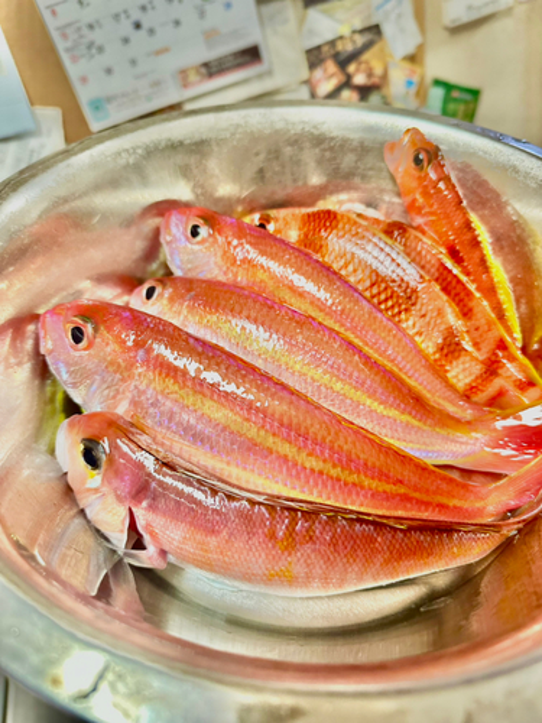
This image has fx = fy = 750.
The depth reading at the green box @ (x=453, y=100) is 30.2 inches.
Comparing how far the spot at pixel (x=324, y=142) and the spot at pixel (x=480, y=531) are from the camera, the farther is the spot at pixel (x=324, y=142).
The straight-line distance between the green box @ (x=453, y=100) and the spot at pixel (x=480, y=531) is 20.3 inches.
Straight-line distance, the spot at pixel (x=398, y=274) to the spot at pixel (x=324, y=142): 4.4 inches.
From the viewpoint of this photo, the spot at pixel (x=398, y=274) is 18.5 inches away.
